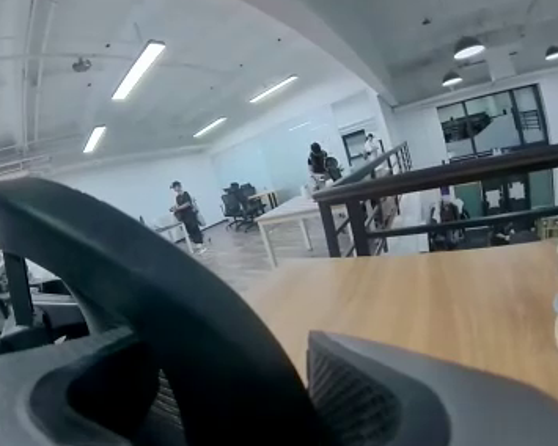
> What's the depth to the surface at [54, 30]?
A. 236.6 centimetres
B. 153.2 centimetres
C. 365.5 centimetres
B. 153.2 centimetres
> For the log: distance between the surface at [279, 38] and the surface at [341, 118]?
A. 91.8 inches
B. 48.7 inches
A. 91.8 inches
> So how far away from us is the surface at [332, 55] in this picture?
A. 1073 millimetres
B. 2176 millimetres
B. 2176 millimetres
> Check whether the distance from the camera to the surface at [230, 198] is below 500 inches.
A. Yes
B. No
A. Yes
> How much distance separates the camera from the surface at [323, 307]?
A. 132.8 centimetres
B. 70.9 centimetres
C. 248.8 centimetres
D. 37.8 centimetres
B. 70.9 centimetres
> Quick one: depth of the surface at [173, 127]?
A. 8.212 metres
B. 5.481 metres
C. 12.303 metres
B. 5.481 metres
